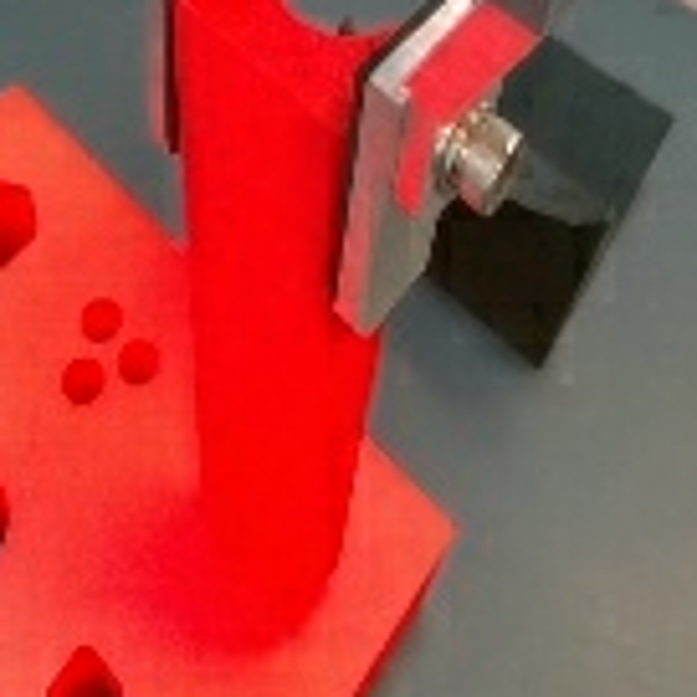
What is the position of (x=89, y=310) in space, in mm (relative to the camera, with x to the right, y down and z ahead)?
(-95, -11, 285)

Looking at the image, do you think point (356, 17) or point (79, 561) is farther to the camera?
point (356, 17)

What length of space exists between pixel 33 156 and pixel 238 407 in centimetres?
18.2

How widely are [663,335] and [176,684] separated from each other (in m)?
0.247

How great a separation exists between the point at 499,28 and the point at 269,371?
69mm

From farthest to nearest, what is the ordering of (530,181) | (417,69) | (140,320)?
1. (530,181)
2. (140,320)
3. (417,69)

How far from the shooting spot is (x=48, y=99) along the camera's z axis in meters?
0.389

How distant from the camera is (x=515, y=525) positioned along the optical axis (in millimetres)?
327

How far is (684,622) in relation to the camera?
0.320m

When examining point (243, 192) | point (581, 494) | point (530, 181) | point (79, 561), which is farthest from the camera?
point (530, 181)

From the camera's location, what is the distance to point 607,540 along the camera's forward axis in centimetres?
33.0

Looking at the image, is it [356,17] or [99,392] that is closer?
[99,392]

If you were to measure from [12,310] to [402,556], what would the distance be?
15.2cm

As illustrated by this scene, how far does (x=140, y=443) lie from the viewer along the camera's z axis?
265 millimetres

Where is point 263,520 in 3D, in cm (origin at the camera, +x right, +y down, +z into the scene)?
(-2.2, 3.3, 20.2)

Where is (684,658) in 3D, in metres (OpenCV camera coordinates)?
(0.122, 0.085, 0.313)

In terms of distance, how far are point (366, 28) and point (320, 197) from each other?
0.329 meters

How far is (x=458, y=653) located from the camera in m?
0.302

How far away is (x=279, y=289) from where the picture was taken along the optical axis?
14.4 centimetres

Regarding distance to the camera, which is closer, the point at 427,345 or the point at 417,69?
the point at 417,69

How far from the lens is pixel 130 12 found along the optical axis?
421mm

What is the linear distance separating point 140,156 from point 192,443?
0.155 metres

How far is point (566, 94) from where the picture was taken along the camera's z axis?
40.0 cm
